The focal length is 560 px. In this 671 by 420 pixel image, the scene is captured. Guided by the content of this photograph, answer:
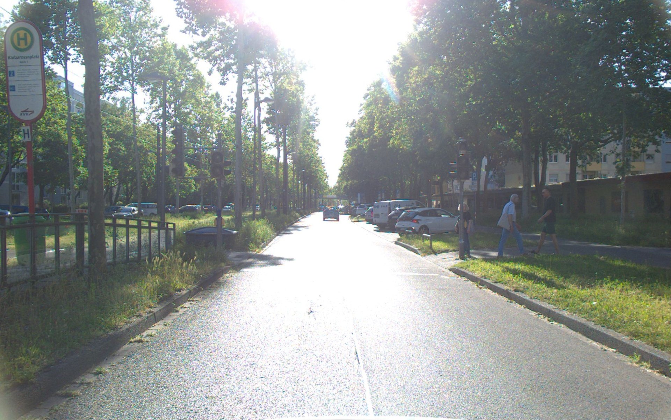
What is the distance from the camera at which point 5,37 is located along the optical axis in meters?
7.48

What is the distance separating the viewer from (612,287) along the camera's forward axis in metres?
9.24

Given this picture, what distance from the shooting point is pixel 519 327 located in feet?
24.5

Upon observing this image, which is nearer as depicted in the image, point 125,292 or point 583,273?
point 125,292

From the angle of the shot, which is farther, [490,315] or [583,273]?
[583,273]

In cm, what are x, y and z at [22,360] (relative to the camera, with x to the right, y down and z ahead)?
(-264, 121, 468)

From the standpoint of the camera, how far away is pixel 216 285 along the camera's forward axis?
10.7 m

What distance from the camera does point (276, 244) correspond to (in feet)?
72.4

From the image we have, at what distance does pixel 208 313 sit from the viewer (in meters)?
8.08

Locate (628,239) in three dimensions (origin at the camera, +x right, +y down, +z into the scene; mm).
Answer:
(10123, 1095, 19862)

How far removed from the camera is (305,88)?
2697 inches

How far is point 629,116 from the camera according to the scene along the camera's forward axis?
29.1m

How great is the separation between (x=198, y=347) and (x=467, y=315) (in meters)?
3.94

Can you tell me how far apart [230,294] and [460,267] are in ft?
21.1

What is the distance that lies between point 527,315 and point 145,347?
17.3 feet

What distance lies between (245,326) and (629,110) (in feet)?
91.5

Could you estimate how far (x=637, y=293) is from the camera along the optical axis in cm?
852

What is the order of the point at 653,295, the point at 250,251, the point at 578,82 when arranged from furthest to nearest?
the point at 578,82 > the point at 250,251 > the point at 653,295

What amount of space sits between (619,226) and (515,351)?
19158 millimetres

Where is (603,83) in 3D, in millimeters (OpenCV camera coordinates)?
(11480, -5131, 24656)

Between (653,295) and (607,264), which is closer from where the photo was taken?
(653,295)

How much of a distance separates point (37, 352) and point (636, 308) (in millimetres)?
6908

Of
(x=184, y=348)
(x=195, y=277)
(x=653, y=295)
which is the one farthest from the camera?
(x=195, y=277)
